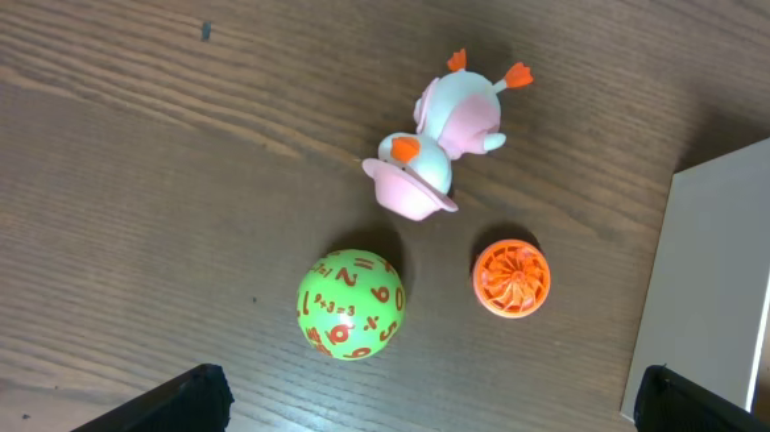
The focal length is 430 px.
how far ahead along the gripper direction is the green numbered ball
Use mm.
around 121 mm
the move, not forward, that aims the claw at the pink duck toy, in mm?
right by 21 mm; up by 28 mm
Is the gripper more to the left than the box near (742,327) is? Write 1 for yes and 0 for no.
1
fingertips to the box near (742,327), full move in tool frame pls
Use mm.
right by 165 mm; down by 66 mm; forward by 106 mm
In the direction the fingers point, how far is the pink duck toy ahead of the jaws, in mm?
around 204 mm
